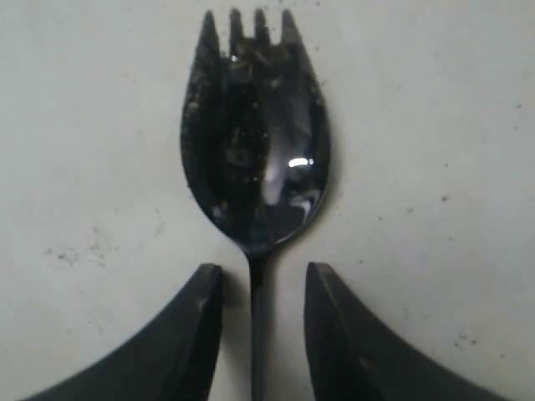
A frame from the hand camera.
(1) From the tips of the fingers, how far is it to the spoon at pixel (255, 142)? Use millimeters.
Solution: Around 45 mm, I'd say.
